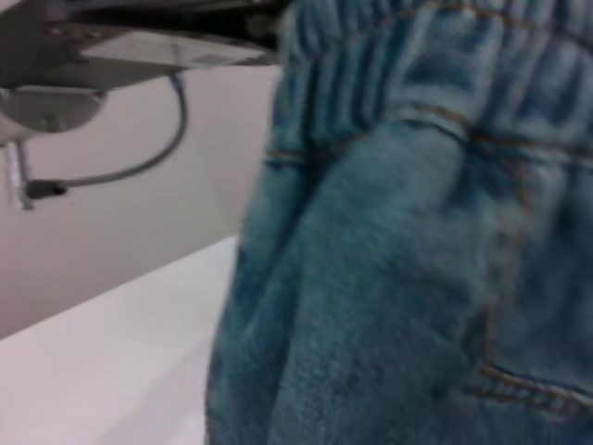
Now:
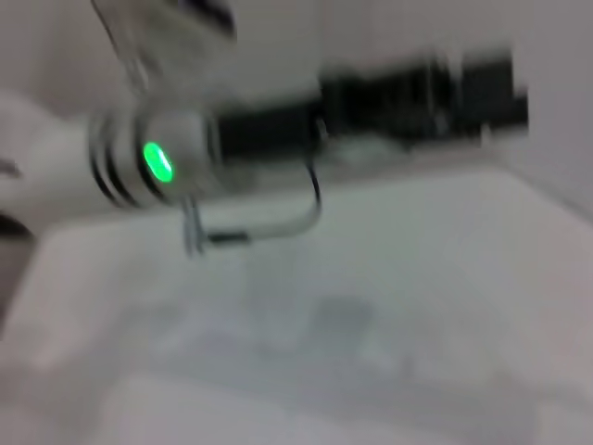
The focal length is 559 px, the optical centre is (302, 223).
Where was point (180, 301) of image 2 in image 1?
out of view
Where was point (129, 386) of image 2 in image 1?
out of view
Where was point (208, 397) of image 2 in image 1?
out of view
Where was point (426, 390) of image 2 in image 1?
out of view
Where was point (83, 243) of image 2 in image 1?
out of view
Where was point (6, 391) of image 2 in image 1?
out of view
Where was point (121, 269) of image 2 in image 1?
out of view
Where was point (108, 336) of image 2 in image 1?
out of view
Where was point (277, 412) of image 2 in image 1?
out of view
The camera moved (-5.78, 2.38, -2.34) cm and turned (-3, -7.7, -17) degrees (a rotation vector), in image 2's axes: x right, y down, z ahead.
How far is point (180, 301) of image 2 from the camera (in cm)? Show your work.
Match in image 1: out of view, so can't triangulate
Estimated depth ≈ 45.6 cm
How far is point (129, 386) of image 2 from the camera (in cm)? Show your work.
Match in image 1: out of view, so can't triangulate
Estimated depth ≈ 37.3 cm
